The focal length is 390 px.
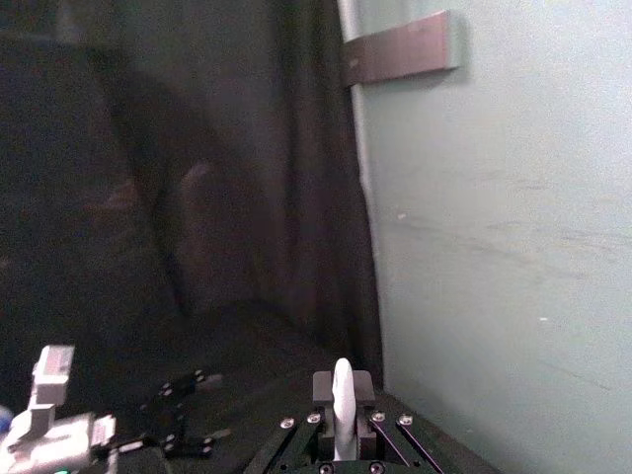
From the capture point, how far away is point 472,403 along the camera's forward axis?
35.14 inches

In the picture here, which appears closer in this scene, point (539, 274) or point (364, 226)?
point (539, 274)

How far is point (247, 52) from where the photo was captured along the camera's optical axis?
0.777 meters

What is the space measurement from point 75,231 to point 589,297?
3.010ft

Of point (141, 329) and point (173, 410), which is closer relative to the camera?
point (173, 410)

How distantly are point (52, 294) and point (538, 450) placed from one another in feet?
3.377

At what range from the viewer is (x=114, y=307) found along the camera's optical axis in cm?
82.4

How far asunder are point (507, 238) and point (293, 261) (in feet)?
1.591

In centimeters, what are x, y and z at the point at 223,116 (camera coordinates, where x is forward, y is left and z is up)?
(80.2, 19.0, 25.2)

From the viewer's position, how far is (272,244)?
936mm

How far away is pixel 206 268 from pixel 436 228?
0.519 meters

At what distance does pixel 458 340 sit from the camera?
0.867 meters

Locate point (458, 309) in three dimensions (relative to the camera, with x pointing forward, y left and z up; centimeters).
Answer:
(83.8, -30.9, -15.5)

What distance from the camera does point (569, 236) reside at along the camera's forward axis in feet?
1.995

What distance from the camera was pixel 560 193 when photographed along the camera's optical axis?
598 mm

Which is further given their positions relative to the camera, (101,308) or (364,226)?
(364,226)

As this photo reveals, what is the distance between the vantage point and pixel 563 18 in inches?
20.56
